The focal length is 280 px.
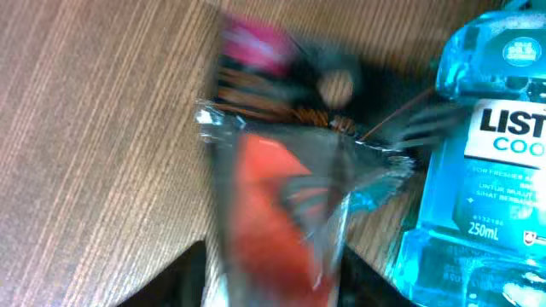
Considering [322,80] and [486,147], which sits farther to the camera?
[322,80]

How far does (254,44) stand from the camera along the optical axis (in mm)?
155

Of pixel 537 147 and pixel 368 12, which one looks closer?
pixel 537 147

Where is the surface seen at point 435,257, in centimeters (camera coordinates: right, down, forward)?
(7.0, 4.5, 11.7)

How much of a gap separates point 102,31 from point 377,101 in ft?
0.541

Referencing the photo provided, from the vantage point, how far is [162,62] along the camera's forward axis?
0.160m

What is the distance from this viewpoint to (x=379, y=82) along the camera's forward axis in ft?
0.479

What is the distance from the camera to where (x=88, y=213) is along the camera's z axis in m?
0.157

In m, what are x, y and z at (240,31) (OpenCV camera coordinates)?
(-0.017, -0.069, 0.157)

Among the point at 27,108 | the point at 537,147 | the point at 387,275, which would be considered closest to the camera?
the point at 537,147

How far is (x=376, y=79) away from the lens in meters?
0.146

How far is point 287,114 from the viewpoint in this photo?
0.148 meters

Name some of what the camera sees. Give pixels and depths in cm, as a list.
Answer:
- blue mouthwash bottle (482, 170): 10.8 cm

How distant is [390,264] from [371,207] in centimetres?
3.0

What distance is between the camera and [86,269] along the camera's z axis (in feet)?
0.509

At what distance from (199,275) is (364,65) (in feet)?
0.422

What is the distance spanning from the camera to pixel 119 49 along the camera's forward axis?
163 mm

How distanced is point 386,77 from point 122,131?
0.494 feet
